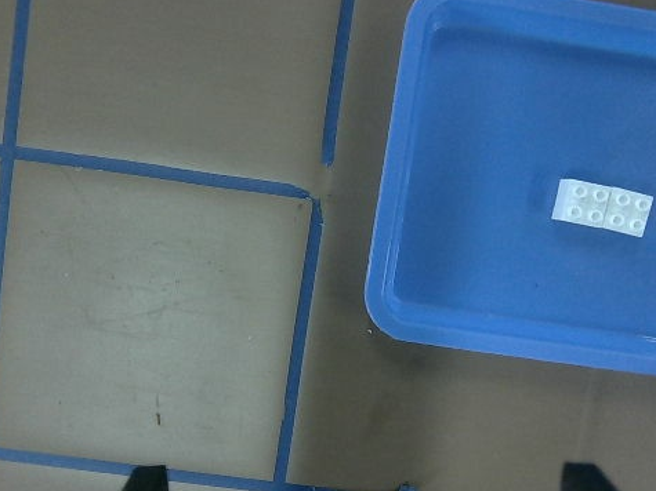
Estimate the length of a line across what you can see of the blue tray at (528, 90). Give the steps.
Actual size ≈ 26.5 cm
Edge pixels: (557, 360), (607, 5)
Size in pixels = √((607 - 557)² + (360 - 5)²) = 359 px
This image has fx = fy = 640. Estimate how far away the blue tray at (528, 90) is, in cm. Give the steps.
Distance from the camera = focal length · actual size / size in pixels = 640 · 26.5 / 359 = 47.2 cm
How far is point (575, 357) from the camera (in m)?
0.487
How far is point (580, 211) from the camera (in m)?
0.485
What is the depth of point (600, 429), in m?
0.523
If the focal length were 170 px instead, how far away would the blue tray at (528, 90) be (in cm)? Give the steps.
Distance from the camera = focal length · actual size / size in pixels = 170 · 26.5 / 359 = 12.5 cm
